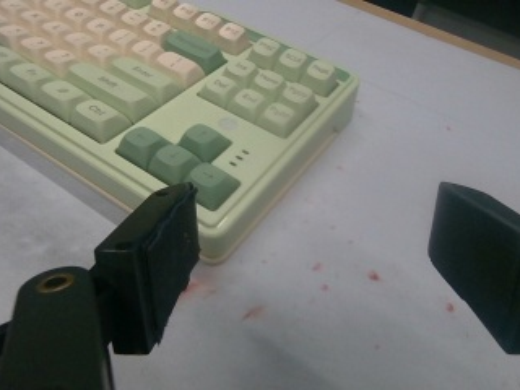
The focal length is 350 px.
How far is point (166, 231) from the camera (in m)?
0.077
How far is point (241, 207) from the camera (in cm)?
15.0
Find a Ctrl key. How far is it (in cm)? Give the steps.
Location: (96, 119)
Edge pixels: (90, 135), (110, 105)
Size in the image = √((110 − 90)² + (135 − 105)²) = 36 px
True size ≈ 1.7 cm
Distance = focal length × true size ÷ size in the image = 350 × 1.7 ÷ 36 = 16.5 cm
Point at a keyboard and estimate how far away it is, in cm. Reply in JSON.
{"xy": [160, 98], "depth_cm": 18.3}
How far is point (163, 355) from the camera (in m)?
0.126
